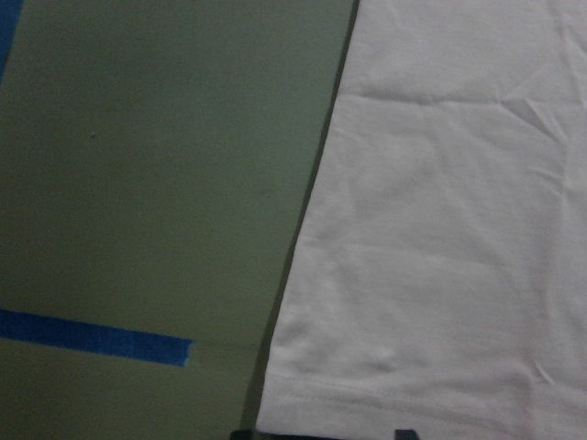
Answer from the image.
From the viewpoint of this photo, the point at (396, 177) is 18.1 centimetres away.
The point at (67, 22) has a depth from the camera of 17.0 centimetres.
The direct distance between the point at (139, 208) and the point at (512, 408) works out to 17.4 centimetres.
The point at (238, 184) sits 17.3 centimetres from the camera.
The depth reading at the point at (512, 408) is 17.8 centimetres.
